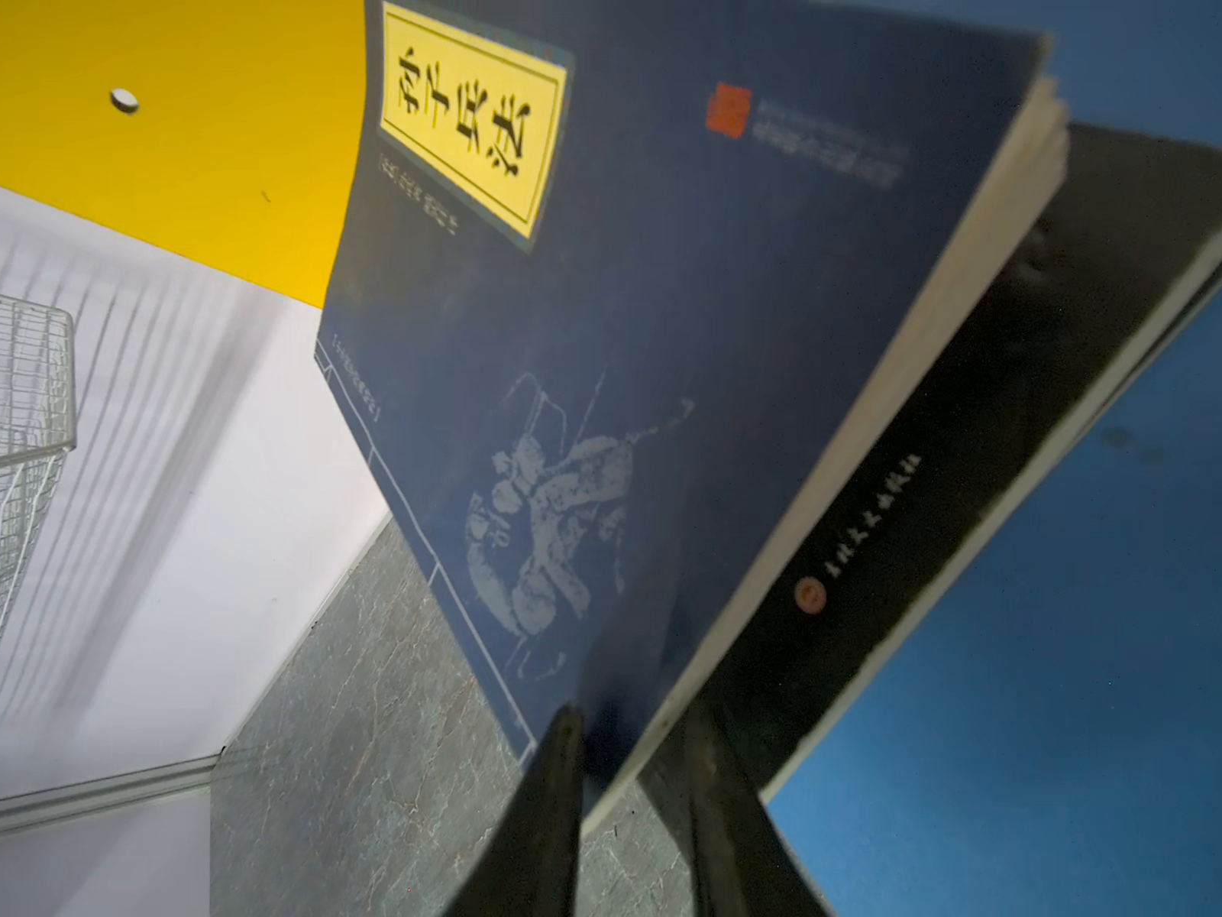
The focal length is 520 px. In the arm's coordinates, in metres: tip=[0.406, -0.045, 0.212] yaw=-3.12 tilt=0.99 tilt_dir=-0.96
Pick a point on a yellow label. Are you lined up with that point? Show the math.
Yellow label: pixel (475, 97)
Spot straight below the gripper: (627, 735)
Offset right in the picture ≈ -0.022 m
Offset up in the picture ≈ 0.132 m
Picture right, in the arm's axes = (cos(yaw), sin(yaw)) = (cos(-3.12), sin(-3.12)) = (-1.000, -0.022)
Picture up, in the arm's axes = (-sin(yaw), cos(yaw)) = (0.022, -1.000)
Move = offset right × picture right + offset up × picture up = -0.022 × (-1.000, -0.022) + 0.132 × (0.022, -1.000) = (0.025, -0.132) m
New position = tip + move = (0.406, -0.045) + (0.025, -0.132) = (0.431, -0.177) m
Length of the move = √(0.025² + (-0.132)²) = 0.134 m
Lined up (within 0.02 m)? 0.134 ≥ 0.02, so no
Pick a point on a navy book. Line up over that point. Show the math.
Navy book: pixel (689, 218)
Spot straight below the gripper: (627, 735)
Offset right in the picture ≈ 0.032 m
Offset up in the picture ≈ 0.075 m
Picture right, in the arm's axes = (cos(yaw), sin(yaw)) = (cos(-3.12), sin(-3.12)) = (-1.000, -0.022)
Picture up, in the arm's axes = (-sin(yaw), cos(yaw)) = (0.022, -1.000)
Move = offset right × picture right + offset up × picture up = 0.032 × (-1.000, -0.022) + 0.075 × (0.022, -1.000) = (-0.030, -0.076) m
New position = tip + move = (0.406, -0.045) + (-0.030, -0.076) = (0.376, -0.121) m
Length of the move = √((-0.030)² + (-0.076)²) = 0.082 m
Already lined up (within 0.02 m)? 0.082 ≥ 0.02, so no
